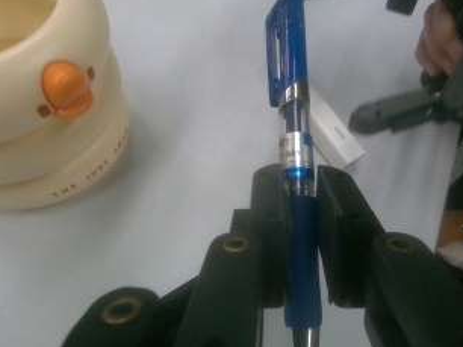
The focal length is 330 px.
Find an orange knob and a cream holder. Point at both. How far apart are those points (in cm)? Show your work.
Orange knob: pixel (64, 78), depth ≈ 11.6 cm
Cream holder: pixel (40, 114), depth ≈ 11.7 cm
Difference across the image ≈ 1.6 cm
Depth difference = 11.7 − 11.6 = 0.1 cm
Straight-line distance = √(difference across the image² + depth difference²) = √(1.6² + 0.1²) = 1.6 cm
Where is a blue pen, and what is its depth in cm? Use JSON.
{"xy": [285, 21], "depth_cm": 10.9}
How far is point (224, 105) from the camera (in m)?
0.239
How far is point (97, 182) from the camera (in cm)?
19.3
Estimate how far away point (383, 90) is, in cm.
28.8
